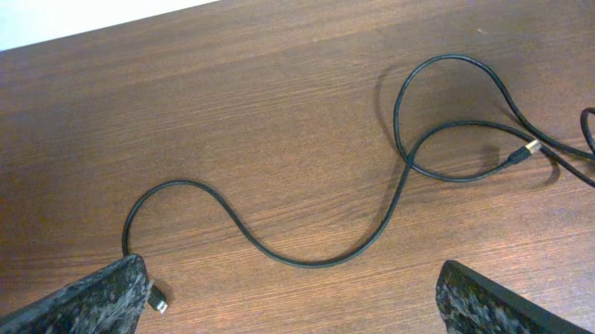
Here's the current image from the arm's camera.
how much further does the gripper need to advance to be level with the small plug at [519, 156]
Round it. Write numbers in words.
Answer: twenty-four centimetres
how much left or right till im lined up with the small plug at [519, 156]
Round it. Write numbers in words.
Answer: twenty-five centimetres to the right
